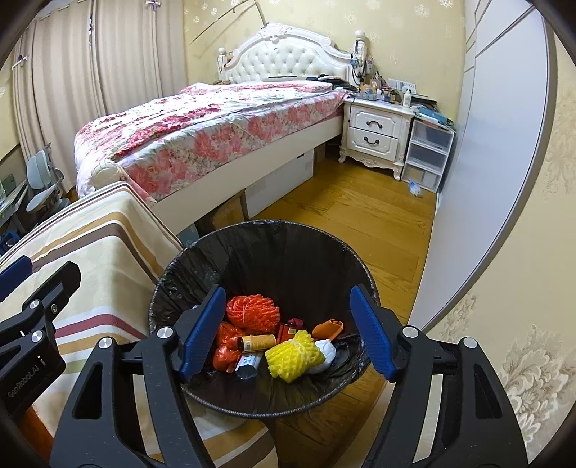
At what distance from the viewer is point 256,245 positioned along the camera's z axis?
1.086 ft

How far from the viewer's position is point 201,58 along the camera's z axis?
225.8 centimetres

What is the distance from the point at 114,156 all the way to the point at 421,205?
5.322 ft

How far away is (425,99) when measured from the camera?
126.0 centimetres

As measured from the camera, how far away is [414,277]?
880mm

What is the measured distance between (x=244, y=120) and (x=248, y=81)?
1.797 metres

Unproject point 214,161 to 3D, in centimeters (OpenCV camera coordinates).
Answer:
(-28.7, -27.6, 79.3)

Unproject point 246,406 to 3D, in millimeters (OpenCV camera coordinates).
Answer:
(-38, 156, 152)

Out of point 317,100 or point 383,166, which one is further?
point 383,166

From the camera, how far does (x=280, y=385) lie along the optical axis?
21.1 centimetres

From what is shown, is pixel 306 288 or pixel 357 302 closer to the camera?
pixel 357 302

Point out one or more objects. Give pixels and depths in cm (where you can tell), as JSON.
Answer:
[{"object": "small brown-capped tube", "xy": [257, 342], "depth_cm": 26.8}, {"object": "plastic drawers", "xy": [428, 151], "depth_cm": 129.4}, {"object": "white wad", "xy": [327, 354]}, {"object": "round waste bin", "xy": [172, 284], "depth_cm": 25.3}, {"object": "wooden floor", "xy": [360, 212], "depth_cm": 124.0}, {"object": "striped bedcover", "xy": [107, 245], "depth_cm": 20.3}]

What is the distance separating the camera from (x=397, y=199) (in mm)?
1341

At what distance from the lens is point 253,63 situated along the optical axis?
1.914 meters

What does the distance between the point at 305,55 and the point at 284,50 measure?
261mm

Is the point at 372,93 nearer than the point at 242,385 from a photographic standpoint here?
No

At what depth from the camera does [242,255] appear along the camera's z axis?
0.326m

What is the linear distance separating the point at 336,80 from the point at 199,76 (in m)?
2.223
